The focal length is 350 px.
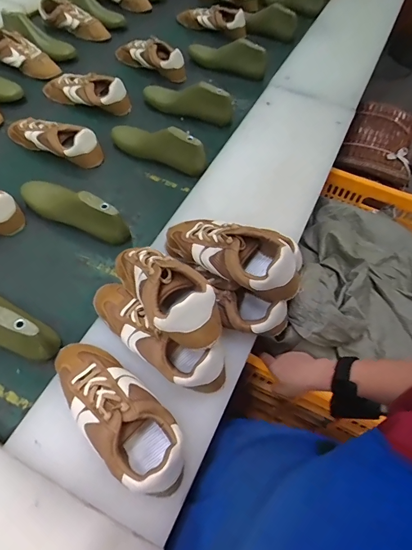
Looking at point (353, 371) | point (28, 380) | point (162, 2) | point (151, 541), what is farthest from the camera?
point (162, 2)

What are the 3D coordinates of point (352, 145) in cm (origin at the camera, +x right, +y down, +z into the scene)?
(46.3, -40.9, 111.4)

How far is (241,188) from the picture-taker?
1.159 meters

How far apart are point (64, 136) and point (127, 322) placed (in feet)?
1.664

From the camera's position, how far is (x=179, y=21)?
1271mm

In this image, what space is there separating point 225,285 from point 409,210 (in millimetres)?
692

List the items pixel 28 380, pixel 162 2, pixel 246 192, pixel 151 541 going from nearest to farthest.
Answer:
1. pixel 151 541
2. pixel 28 380
3. pixel 246 192
4. pixel 162 2

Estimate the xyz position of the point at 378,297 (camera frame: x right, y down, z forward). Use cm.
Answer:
(36.4, 4.7, 74.2)

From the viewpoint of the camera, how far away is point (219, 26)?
3.893 ft

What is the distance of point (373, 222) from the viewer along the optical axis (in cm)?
88.6

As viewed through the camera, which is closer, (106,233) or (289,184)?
(106,233)

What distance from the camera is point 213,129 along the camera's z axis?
955 mm

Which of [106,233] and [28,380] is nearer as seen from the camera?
[28,380]

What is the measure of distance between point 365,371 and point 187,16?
131.2 centimetres

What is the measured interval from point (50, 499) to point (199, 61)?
115.0 cm

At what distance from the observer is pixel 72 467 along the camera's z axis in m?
0.460

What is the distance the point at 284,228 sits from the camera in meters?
1.183

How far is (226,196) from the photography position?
120.7cm

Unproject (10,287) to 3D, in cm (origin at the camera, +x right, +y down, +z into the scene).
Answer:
(-35.1, 2.3, 63.0)

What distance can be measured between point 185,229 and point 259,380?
1.215 feet

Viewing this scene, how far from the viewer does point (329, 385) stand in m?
0.527

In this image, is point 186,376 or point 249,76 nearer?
point 186,376

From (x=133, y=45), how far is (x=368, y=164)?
0.789 meters
